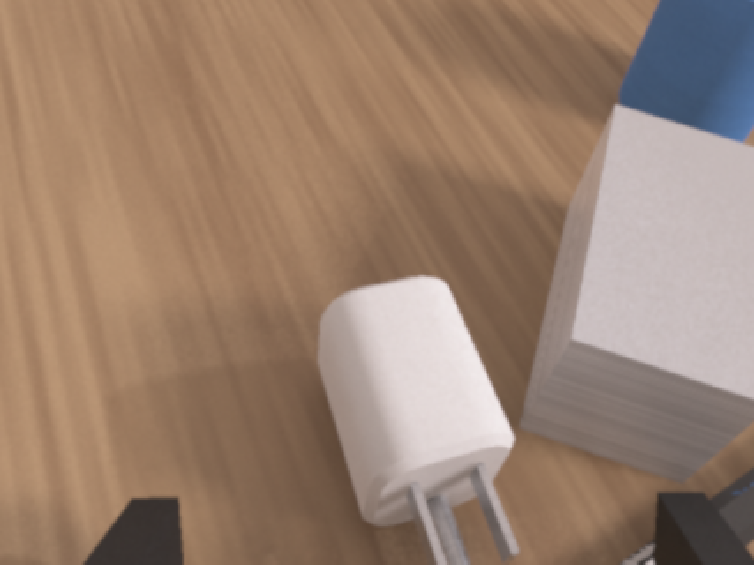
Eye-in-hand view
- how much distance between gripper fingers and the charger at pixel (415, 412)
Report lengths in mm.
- 20 mm.
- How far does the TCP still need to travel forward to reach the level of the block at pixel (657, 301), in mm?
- 21 mm.
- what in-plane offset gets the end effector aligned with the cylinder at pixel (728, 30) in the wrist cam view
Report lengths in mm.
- 87 mm right, 95 mm up.
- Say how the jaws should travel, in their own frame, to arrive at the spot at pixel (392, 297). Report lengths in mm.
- 5 mm left, 36 mm up, 20 mm forward.
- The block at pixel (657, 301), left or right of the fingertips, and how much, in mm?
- 48 mm right.
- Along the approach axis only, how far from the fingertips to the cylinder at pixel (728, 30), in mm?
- 91 mm.
